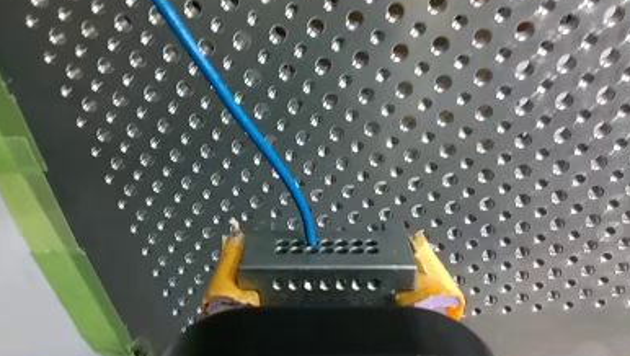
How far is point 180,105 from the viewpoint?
283 mm

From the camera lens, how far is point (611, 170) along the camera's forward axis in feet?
0.904

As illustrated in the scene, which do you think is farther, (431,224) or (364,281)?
(431,224)

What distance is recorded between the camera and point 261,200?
31.3cm

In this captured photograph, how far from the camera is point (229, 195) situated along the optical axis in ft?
1.028

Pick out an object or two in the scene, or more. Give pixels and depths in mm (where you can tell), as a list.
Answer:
- blue cable (224, 90)
- dark grey connector (328, 253): 117 mm

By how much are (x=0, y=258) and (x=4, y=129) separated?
121mm

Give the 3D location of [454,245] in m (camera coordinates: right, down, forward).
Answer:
(0.090, 0.044, 0.315)

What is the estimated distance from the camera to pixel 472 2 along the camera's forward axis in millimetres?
237

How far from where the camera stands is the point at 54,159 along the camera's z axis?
31.4cm

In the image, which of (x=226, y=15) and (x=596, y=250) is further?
(x=596, y=250)

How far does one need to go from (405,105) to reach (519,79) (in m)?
0.059

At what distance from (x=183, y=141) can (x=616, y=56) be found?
0.779ft

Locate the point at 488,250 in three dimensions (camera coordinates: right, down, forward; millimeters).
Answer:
(112, 47, 317)

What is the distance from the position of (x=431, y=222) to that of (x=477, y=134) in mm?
67

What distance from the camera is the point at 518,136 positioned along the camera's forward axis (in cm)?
27.4

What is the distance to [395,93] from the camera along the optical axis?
0.872 ft

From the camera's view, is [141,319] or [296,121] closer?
[296,121]
